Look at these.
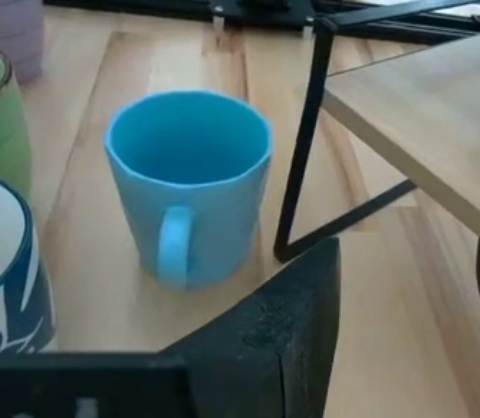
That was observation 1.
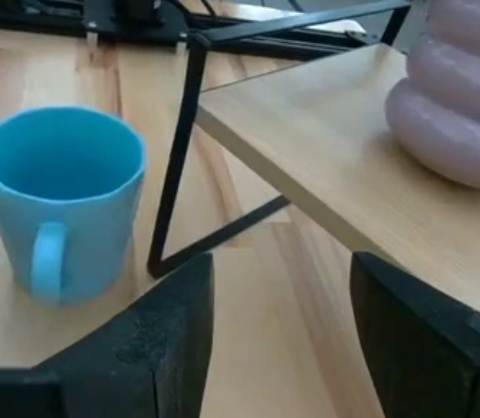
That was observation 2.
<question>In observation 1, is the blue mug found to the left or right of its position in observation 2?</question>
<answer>right</answer>
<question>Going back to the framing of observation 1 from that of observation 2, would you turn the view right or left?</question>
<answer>left</answer>
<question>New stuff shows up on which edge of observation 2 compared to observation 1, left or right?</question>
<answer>right</answer>
